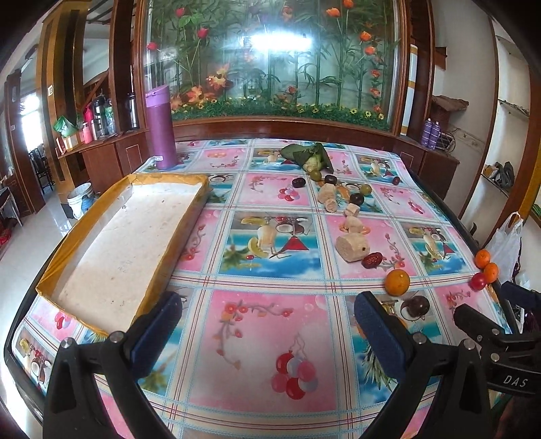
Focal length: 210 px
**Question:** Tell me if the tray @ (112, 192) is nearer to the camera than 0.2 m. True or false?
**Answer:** false

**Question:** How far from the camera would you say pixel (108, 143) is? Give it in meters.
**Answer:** 1.04 m

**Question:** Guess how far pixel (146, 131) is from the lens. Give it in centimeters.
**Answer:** 117 cm

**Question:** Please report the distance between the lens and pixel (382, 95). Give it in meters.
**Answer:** 1.04 m

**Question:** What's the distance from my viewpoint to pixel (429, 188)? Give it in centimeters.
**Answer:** 44 cm

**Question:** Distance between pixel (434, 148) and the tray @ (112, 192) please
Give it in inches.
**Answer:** 68 in

